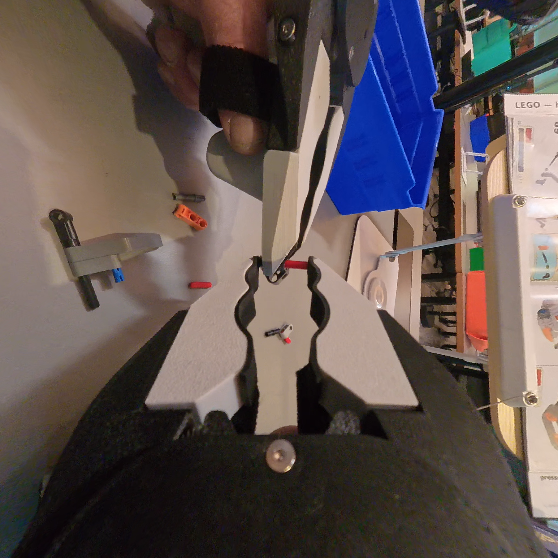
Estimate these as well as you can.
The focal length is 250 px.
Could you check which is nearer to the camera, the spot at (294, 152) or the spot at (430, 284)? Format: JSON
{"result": "spot at (294, 152)"}
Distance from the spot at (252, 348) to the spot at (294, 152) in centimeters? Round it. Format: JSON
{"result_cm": 8}
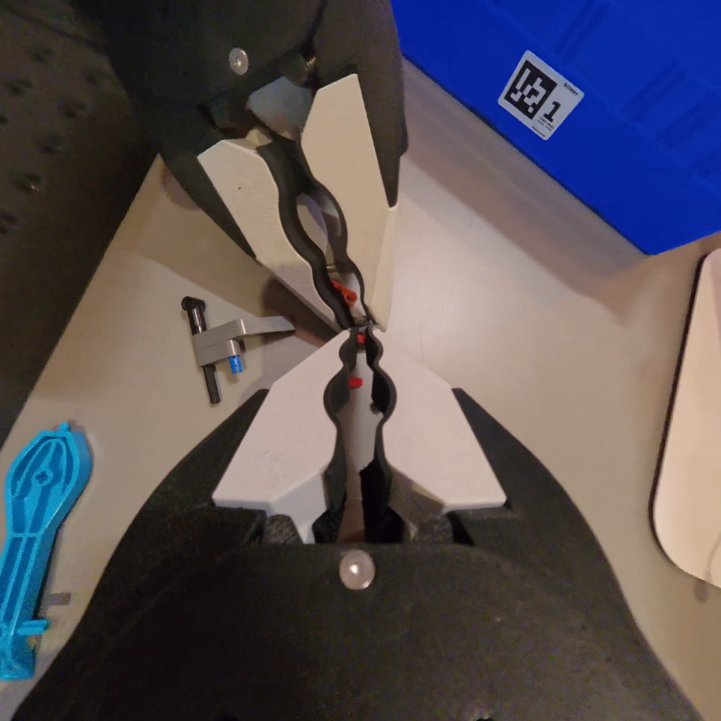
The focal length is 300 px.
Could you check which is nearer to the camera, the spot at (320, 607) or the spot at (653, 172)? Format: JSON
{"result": "spot at (320, 607)"}
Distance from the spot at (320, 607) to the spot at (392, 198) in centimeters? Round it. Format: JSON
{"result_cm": 12}
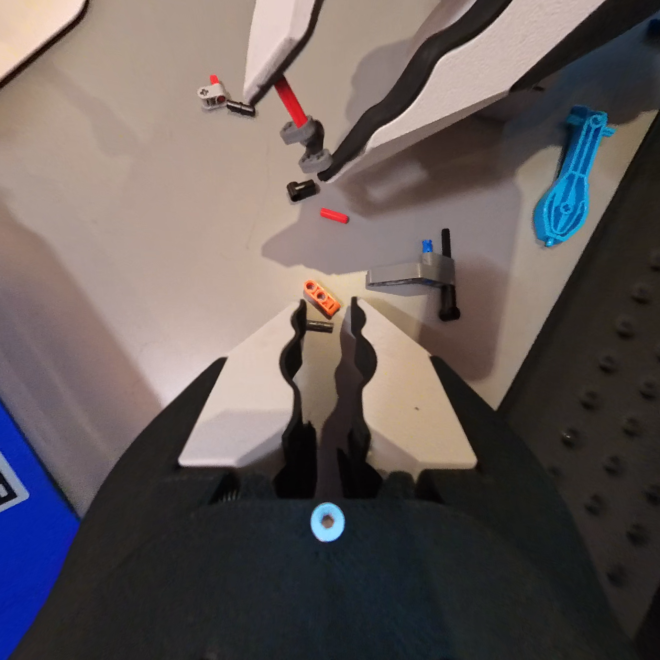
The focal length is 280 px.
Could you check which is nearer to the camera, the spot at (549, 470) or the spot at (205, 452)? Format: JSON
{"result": "spot at (205, 452)"}
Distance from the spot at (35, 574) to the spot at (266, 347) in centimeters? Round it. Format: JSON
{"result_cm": 13}
